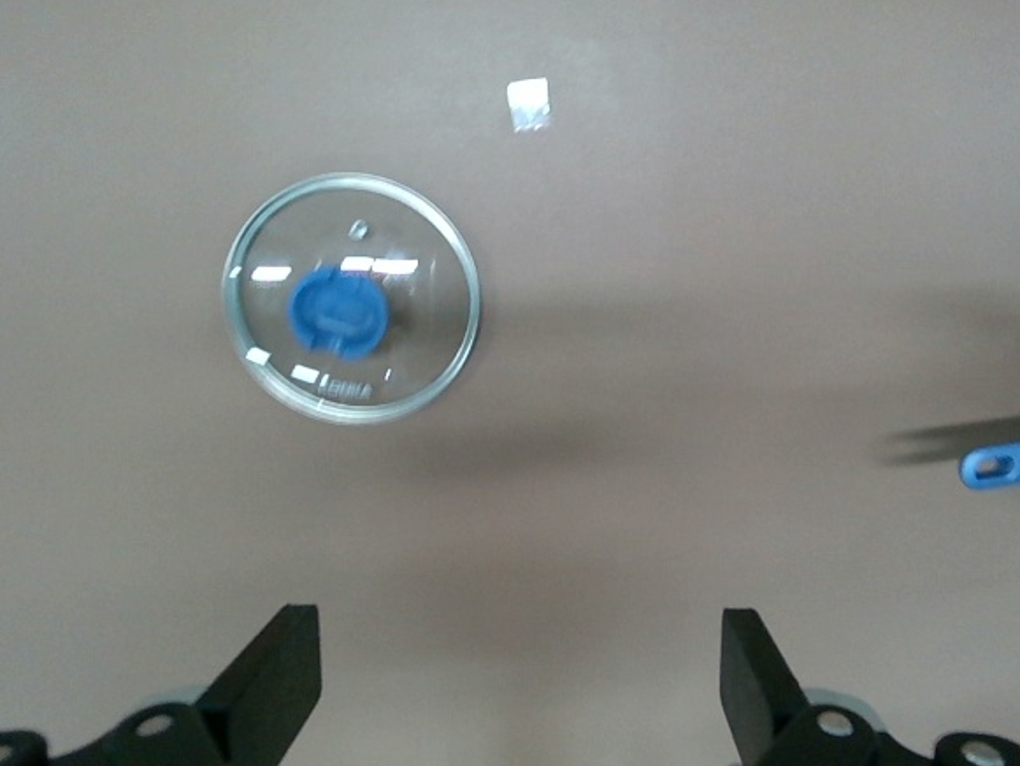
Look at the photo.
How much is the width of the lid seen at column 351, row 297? Approx. 17.5cm
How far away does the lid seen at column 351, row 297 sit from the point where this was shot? Approx. 43.0cm
